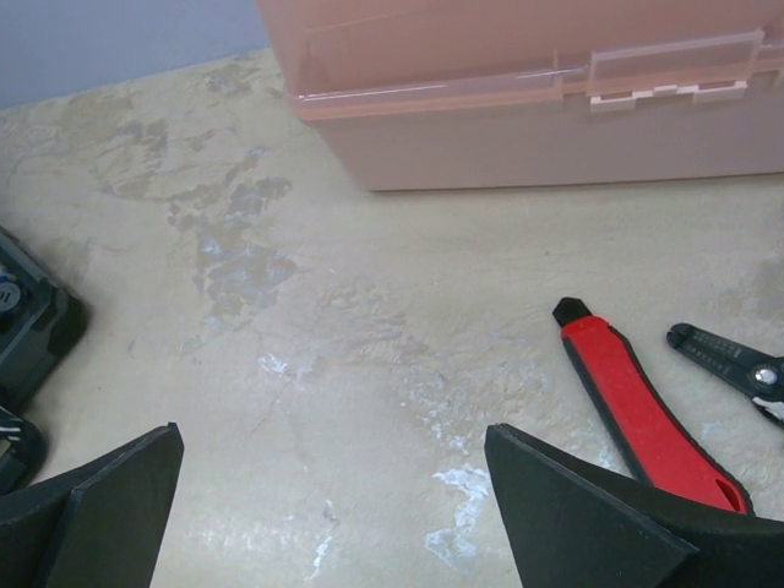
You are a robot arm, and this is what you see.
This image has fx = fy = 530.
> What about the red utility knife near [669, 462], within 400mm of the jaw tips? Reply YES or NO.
YES
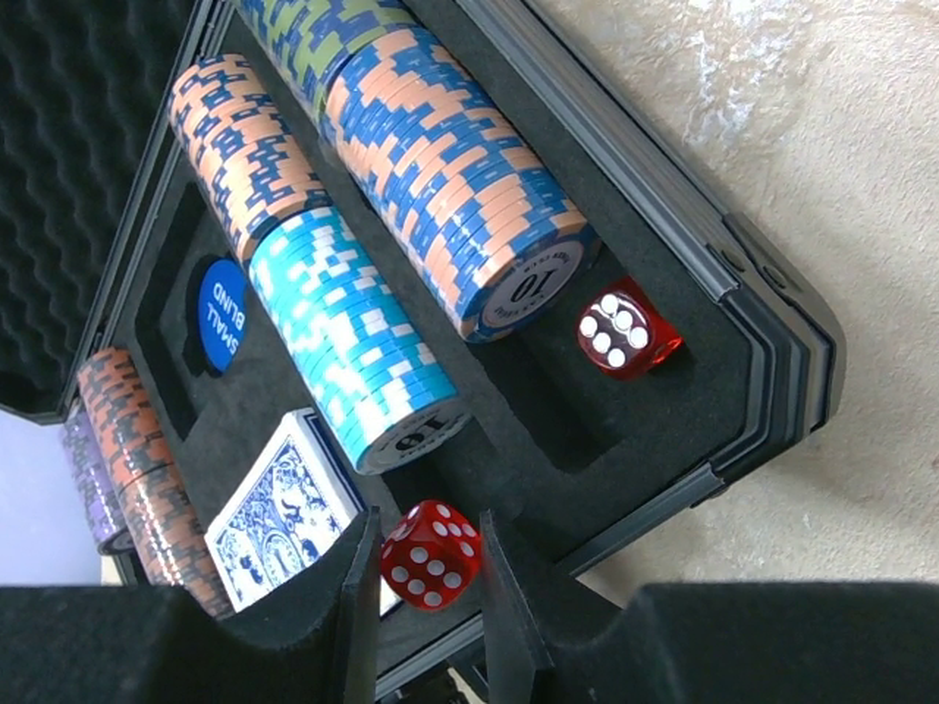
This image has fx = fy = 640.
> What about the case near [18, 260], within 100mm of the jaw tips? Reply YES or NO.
NO
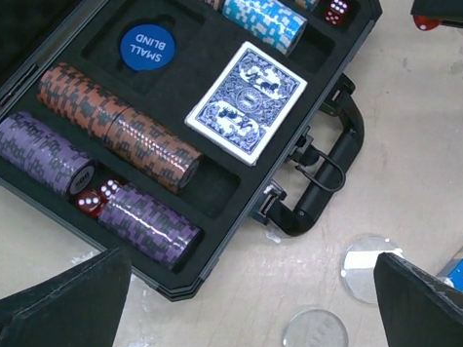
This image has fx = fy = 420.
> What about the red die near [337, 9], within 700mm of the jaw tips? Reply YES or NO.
YES
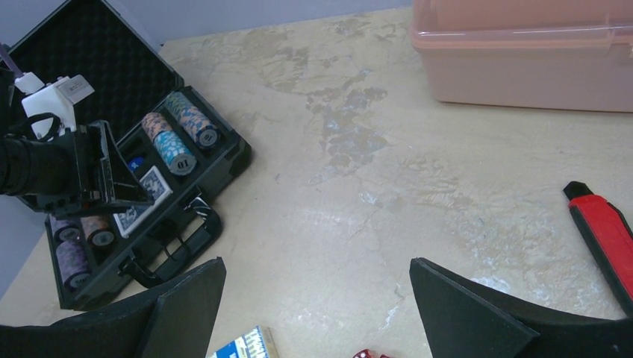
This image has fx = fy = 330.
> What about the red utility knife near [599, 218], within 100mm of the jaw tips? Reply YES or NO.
NO
